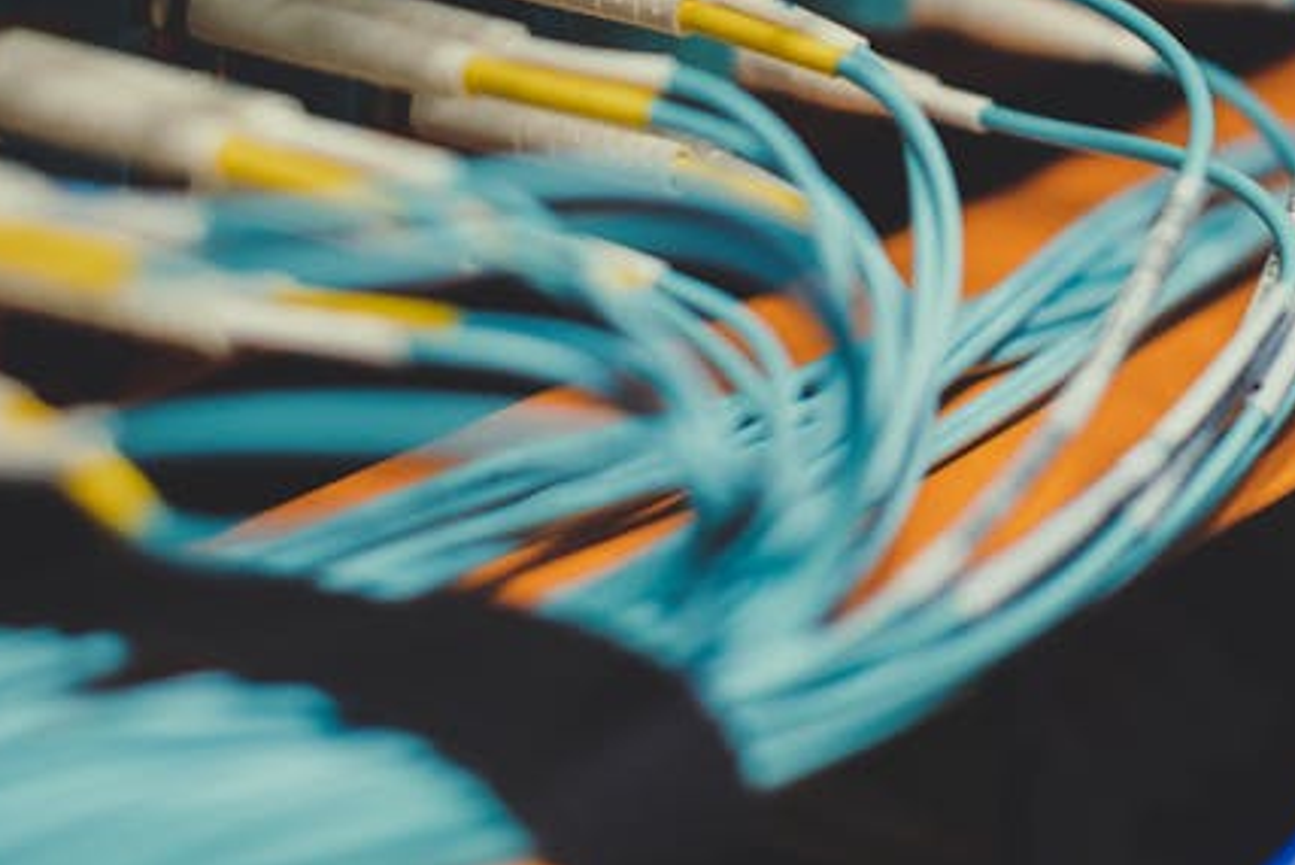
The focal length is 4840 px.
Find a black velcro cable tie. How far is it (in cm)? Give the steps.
Pixel: (459, 702)
Edges: (74, 572), (744, 805)
Apparent size = √((744 - 74)² + (805 - 572)²) = 709 px
Real size ≈ 4.7 cm
Distance = focal length · real size / apparent size = 4840 · 4.7 / 709 = 32.1 cm
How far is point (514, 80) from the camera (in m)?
0.35
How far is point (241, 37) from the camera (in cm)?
36.6
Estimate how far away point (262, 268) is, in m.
0.32
